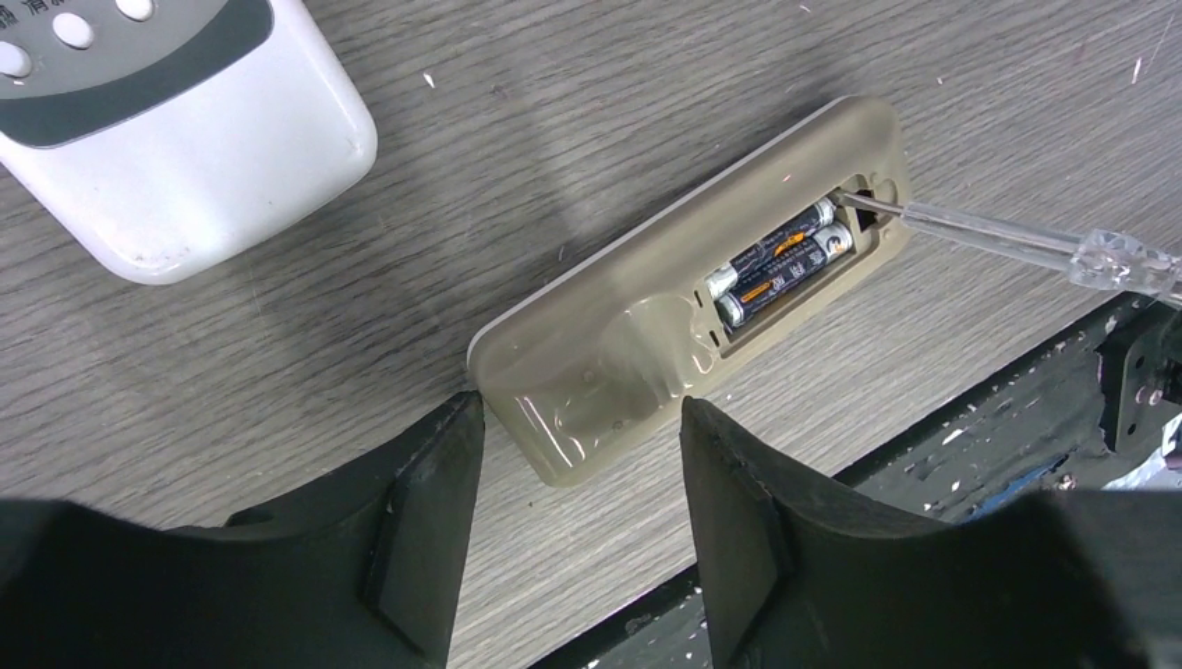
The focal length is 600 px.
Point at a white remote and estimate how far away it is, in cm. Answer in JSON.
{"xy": [181, 126], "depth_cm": 10.0}
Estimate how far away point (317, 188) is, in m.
0.11
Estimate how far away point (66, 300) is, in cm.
11.5
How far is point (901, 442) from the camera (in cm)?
23.7
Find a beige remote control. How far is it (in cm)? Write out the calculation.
Position in the image: (626, 349)
Edge pixels: (503, 425), (903, 158)
Span in the image = √((903 - 503)² + (425 - 158)²) = 481 px
True span ≈ 12.5 cm
Distance = focal length · true span / span in the image = 600 · 12.5 / 481 = 15.6 cm
